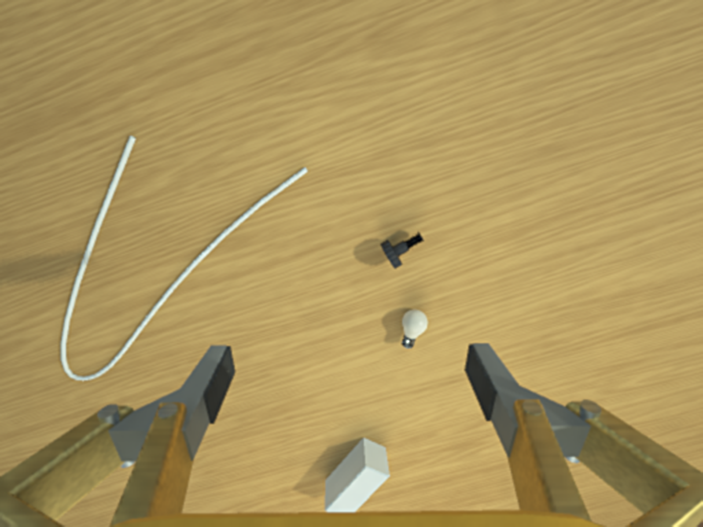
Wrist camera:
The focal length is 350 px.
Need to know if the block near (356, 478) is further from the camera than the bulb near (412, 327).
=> Yes
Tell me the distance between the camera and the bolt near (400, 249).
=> 33.1cm
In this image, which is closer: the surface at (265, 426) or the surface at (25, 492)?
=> The surface at (25, 492)
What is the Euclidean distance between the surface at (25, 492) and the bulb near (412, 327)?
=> 31.6cm
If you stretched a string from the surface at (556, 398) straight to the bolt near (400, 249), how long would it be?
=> 30.1cm
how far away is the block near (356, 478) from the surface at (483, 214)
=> 34.1cm
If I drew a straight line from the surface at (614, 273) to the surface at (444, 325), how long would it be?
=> 18.8cm
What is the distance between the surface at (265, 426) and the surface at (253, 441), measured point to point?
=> 3.1cm
